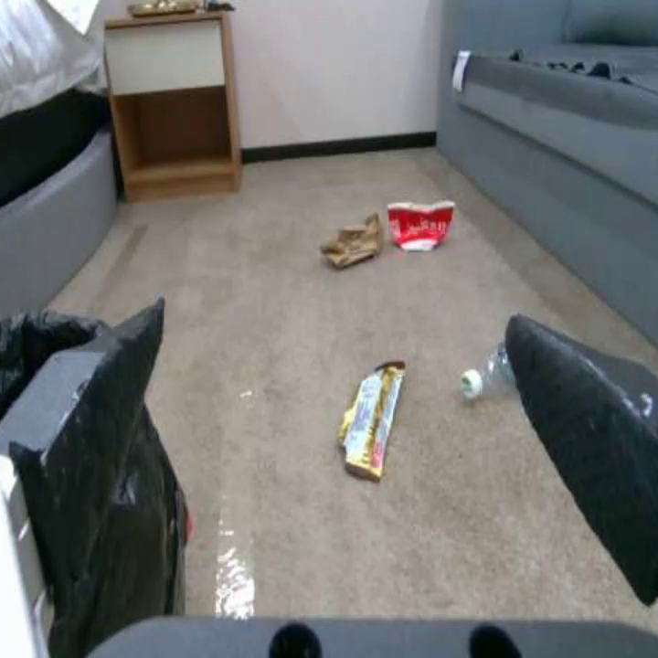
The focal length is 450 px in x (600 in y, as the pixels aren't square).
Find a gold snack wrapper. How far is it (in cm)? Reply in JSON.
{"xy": [365, 430], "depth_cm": 65.7}
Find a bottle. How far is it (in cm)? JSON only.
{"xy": [496, 380], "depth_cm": 72.3}
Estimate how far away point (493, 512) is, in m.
0.567
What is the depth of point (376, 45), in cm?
175.6
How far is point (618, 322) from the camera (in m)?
0.869
